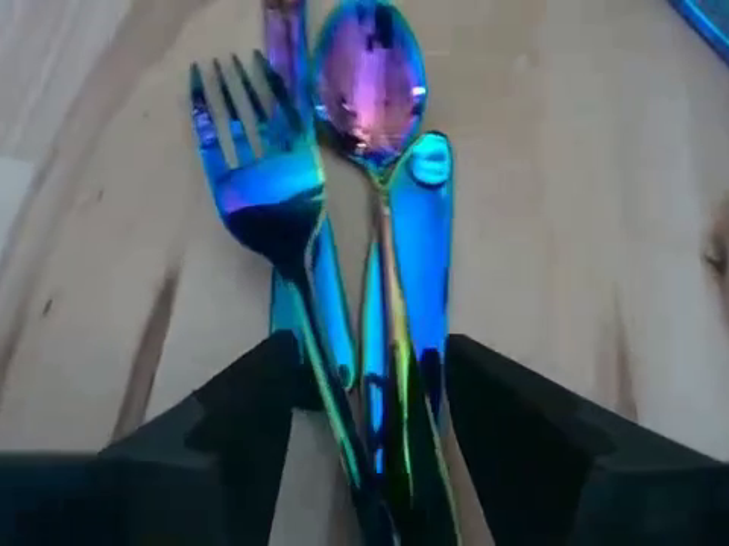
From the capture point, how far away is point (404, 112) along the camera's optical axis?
12.4cm

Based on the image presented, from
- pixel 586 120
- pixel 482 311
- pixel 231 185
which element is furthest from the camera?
pixel 586 120

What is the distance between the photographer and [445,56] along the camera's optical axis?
0.467 feet

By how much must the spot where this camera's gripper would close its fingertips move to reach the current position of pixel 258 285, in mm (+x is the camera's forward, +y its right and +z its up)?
(5, -27, 15)

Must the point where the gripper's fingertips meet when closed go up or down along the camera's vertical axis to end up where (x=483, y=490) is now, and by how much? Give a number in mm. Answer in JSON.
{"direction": "down", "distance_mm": 20}

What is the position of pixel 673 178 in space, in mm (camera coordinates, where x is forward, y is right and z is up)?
(141, 84, 26)

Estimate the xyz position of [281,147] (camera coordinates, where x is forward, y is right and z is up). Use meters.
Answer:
(0.106, -0.018, 0.027)

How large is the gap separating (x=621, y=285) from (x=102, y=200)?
0.428 feet

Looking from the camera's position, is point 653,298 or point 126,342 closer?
point 126,342

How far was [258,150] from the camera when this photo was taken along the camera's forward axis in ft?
0.35

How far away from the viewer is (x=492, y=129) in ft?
0.45

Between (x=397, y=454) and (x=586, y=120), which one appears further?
(x=586, y=120)

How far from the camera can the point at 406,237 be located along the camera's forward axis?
0.12m

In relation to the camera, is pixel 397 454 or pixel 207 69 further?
pixel 207 69

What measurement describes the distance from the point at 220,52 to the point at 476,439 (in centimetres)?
11.6

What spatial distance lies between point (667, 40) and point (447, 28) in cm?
6.8

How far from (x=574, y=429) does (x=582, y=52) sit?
124 mm

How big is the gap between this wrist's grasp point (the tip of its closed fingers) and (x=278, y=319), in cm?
2.2

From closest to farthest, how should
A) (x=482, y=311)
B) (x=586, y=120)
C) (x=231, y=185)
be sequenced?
(x=231, y=185) → (x=482, y=311) → (x=586, y=120)

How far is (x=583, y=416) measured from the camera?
2.82 inches

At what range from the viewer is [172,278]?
113 millimetres

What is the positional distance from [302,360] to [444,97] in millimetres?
83

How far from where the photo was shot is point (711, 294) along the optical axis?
0.433ft

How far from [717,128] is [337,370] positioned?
0.13 metres

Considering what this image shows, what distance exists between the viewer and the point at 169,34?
0.13 metres

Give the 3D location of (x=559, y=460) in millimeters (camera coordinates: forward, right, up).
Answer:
(67, 25, -24)

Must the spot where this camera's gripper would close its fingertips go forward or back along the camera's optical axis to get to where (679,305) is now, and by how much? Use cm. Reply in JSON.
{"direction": "forward", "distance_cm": 2.0}
